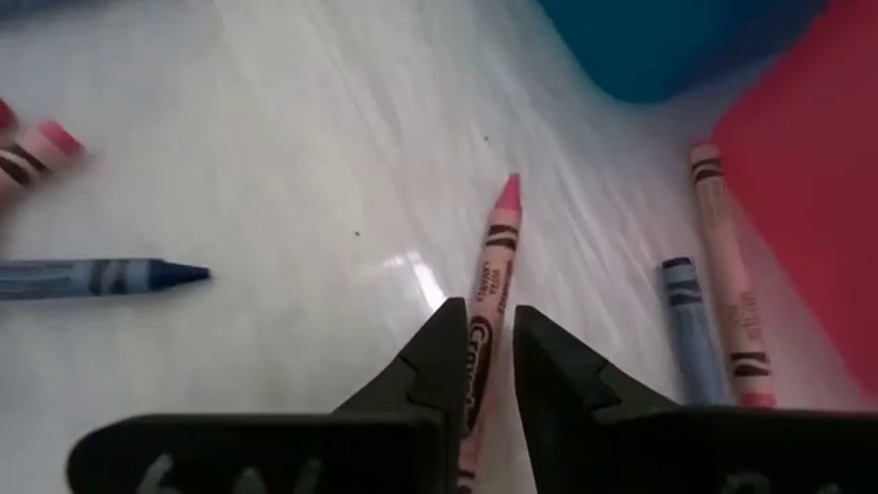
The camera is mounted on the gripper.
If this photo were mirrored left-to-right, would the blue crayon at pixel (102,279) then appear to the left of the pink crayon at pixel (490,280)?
No
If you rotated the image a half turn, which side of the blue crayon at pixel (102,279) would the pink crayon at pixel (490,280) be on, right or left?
Left
